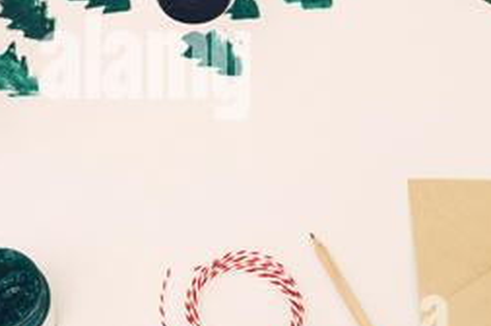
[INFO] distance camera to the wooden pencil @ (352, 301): 55.5 cm
